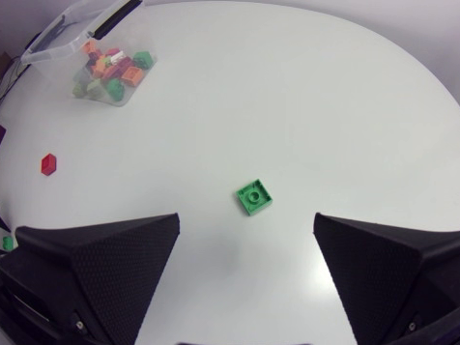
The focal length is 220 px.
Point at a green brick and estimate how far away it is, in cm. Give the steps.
Position in the image: (252, 194)
Opposite edges: (243, 204), (266, 189)
Size in pixels = sqrt((266 - 243)^2 + (204 - 189)^2) = 27 px
True size ≈ 3.3 cm
Distance from the camera = focal length * true size / size in pixels = 220 * 3.3 / 27 = 26.9 cm
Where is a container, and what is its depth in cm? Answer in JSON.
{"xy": [89, 53], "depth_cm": 22.4}
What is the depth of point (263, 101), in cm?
33.6
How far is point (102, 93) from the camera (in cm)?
31.4
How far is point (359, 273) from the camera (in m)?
0.063
